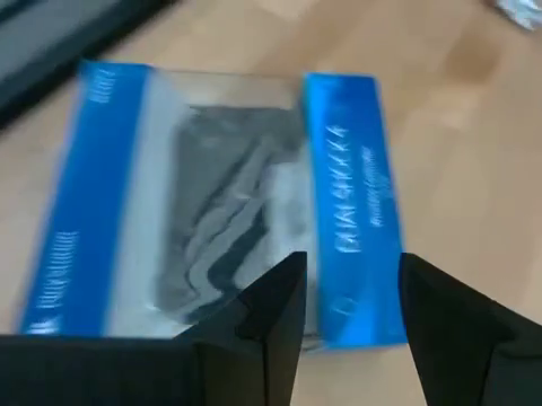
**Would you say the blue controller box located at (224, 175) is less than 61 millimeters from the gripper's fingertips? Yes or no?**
no

